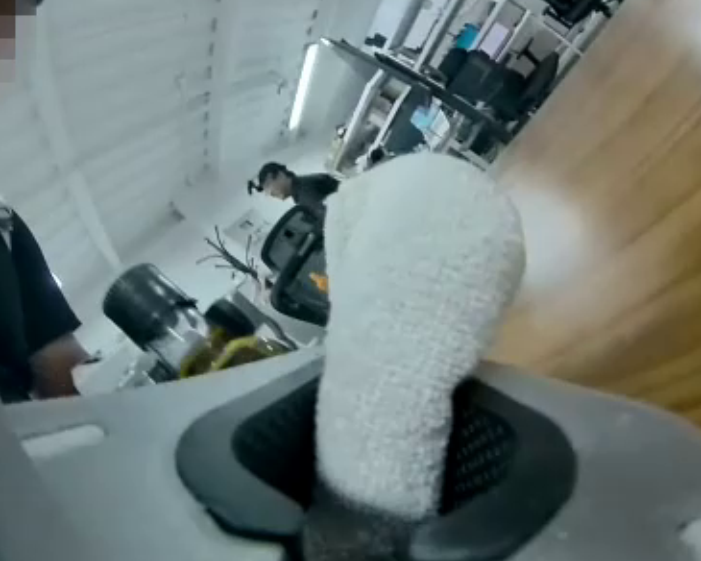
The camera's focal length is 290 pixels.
Input: Would the surface at <586, 37> be more than 100 centimetres from the camera in this shot? Write 1 for yes and 0 for no.
Output: 1
Input: Where in the image can you see the cloth?
Output: <410, 325>
